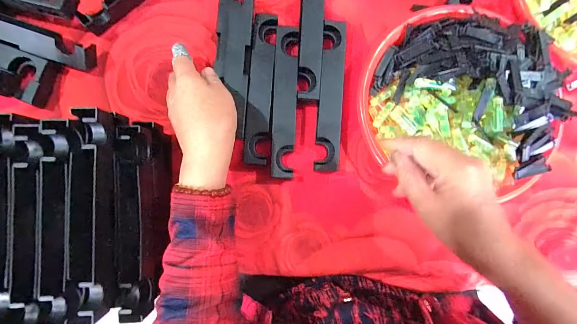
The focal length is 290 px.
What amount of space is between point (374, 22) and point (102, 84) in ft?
1.254

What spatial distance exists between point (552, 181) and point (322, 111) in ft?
1.060

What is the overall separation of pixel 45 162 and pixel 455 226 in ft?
1.201

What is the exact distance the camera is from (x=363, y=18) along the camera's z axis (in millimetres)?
405

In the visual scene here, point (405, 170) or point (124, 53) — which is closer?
point (405, 170)

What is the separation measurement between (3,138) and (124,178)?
0.366 feet

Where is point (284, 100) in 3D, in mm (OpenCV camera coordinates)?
(-5, -78, 368)

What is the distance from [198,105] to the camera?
286mm

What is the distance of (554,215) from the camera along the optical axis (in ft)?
1.260

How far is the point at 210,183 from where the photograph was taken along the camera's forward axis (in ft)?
0.911

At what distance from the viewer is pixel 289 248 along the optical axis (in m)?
0.375

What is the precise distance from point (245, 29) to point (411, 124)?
9.57 inches

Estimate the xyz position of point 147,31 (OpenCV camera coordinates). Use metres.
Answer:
(-0.198, -0.184, 0.409)

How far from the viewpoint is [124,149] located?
0.303 meters

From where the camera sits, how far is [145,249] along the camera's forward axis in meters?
0.314

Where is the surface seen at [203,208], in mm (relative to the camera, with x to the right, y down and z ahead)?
(-78, 42, 264)

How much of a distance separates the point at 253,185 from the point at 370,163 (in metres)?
0.157

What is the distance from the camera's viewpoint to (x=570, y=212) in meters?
0.384

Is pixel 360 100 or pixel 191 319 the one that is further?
pixel 360 100

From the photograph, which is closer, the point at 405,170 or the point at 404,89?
the point at 405,170

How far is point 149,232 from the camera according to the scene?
0.316m
